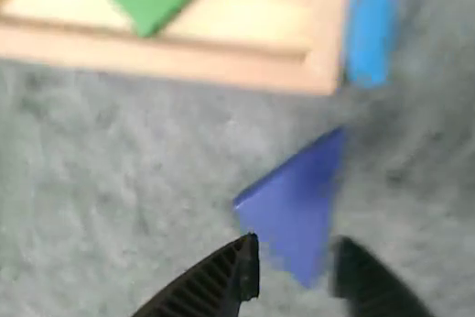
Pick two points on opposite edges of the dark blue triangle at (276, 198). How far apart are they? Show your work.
True size ≈ 3.4 cm
Opposite edges: (241, 193), (331, 208)
Size in pixels = sqrt((331 - 241)^2 + (208 - 193)^2) = 91 px
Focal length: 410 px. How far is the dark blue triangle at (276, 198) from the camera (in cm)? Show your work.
Distance = focal length * true size / size in pixels = 410 * 3.4 / 91 = 15.3 cm
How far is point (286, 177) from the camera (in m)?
0.145
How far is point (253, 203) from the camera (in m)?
0.150
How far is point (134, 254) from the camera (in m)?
0.165
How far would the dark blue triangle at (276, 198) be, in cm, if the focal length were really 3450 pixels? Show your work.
Distance = focal length * true size / size in pixels = 3450 * 3.4 / 91 = 128.9 cm
